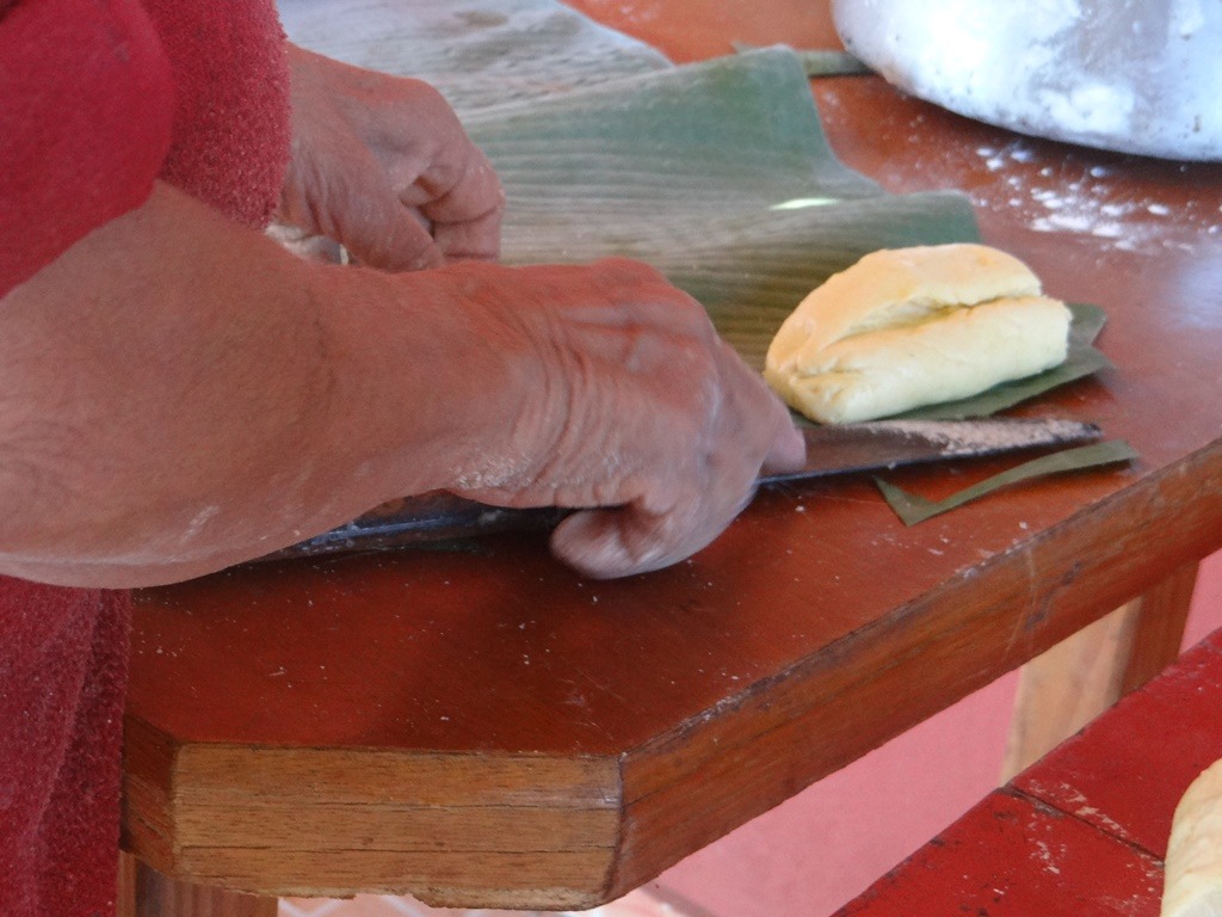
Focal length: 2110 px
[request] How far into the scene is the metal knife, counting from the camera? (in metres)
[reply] 0.738
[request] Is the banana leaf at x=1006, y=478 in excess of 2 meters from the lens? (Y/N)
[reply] N
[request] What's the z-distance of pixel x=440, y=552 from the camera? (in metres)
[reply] 0.701
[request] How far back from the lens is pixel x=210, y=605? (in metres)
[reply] 0.670
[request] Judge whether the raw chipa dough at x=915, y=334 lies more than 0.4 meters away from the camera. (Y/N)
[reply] Y
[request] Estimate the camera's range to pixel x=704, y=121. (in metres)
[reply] 1.040
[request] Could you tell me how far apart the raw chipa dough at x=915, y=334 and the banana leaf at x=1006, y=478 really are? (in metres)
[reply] 0.077
